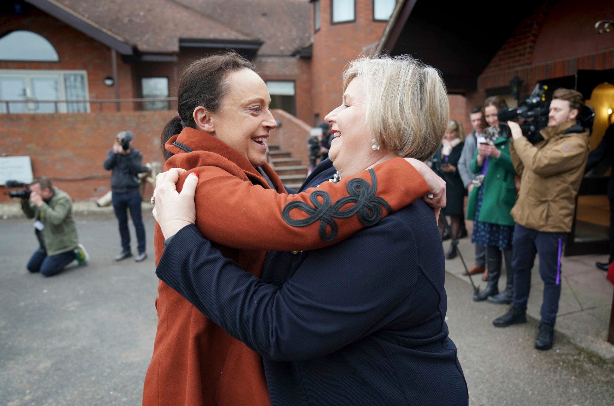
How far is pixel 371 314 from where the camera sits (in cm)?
106

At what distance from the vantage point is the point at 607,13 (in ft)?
15.6

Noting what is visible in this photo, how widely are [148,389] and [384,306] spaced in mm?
787

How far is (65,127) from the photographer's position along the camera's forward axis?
12.8 meters

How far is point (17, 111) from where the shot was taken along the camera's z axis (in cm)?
1523

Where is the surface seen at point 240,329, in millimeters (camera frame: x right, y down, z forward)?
(-170, 326, 1070)

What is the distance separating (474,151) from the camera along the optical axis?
554cm

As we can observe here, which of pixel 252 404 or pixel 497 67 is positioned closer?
pixel 252 404

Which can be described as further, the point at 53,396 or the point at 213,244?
the point at 53,396

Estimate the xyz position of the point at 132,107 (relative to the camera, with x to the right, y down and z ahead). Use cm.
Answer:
(-649, -359, 1554)

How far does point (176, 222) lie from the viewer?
3.66 feet

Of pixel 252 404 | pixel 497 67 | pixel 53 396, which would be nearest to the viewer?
pixel 252 404

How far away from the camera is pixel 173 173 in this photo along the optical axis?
47.1 inches

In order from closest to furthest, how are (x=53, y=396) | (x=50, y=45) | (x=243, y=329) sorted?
(x=243, y=329), (x=53, y=396), (x=50, y=45)

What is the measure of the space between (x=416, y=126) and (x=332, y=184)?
329 millimetres

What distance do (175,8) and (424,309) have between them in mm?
19725

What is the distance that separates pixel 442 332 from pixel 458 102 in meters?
9.09

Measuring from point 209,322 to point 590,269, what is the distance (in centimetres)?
582

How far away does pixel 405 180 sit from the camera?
1097 millimetres

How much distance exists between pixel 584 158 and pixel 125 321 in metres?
4.89

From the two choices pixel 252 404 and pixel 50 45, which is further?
pixel 50 45

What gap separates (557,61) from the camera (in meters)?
5.45

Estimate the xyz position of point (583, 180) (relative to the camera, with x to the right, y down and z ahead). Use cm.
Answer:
(408, -34, 613)
